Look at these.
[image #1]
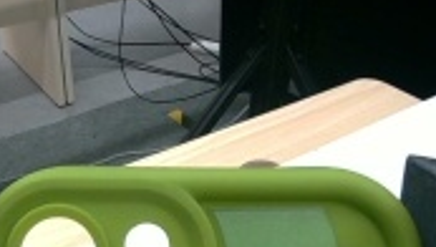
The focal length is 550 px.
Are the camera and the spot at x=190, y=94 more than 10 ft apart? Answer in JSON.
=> {"answer": false}
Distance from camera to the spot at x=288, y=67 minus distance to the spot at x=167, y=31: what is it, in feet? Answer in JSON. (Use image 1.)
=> {"answer_ft": -2.1}
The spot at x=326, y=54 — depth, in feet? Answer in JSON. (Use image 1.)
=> {"answer_ft": 4.9}
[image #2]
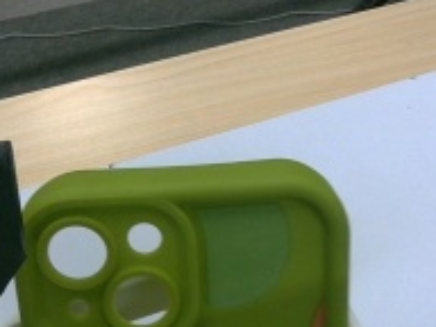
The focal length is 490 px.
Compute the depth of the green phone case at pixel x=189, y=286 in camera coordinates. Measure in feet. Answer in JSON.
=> {"answer_ft": 0.4}
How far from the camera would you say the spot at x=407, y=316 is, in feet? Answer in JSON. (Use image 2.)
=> {"answer_ft": 0.7}
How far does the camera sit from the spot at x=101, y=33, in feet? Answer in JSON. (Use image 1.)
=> {"answer_ft": 7.4}
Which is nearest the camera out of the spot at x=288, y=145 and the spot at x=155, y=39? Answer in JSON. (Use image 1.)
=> {"answer": "spot at x=288, y=145"}
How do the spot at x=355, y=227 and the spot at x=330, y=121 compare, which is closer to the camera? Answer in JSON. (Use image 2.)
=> {"answer": "spot at x=355, y=227"}
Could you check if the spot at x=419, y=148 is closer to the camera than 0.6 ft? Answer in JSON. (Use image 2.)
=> {"answer": false}
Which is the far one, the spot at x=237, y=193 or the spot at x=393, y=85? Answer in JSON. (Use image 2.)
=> {"answer": "spot at x=393, y=85"}
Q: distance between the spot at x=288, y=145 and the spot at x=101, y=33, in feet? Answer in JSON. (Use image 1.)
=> {"answer_ft": 5.9}
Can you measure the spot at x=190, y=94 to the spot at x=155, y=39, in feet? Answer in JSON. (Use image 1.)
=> {"answer_ft": 1.5}
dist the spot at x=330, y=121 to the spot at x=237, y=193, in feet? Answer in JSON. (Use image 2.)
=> {"answer_ft": 0.7}
